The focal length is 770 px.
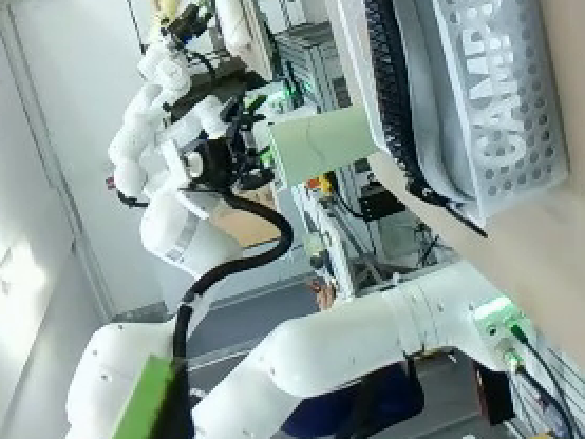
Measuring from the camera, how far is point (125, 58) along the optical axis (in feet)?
17.409

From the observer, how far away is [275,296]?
492.0 cm

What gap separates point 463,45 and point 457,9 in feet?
0.076

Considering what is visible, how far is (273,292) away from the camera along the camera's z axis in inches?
194.76

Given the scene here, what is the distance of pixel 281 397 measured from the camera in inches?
41.65

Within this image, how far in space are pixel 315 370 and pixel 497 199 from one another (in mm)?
568

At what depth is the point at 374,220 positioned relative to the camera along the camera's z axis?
8.298 ft

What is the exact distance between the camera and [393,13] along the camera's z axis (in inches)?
19.35

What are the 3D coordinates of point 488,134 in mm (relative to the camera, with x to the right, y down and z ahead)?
(128, -55, 485)

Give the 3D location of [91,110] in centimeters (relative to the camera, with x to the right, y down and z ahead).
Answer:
(-146.4, -76.8, 539.3)

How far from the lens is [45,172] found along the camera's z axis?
5272mm

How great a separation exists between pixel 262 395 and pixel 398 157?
614 mm

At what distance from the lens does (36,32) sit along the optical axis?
17.231 feet

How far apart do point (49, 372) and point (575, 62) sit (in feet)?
13.654

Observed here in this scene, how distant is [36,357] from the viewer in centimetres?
407.3

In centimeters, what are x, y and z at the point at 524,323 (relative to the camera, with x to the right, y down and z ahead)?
(32.7, 15.3, 104.9)

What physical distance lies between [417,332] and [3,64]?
4.664 metres
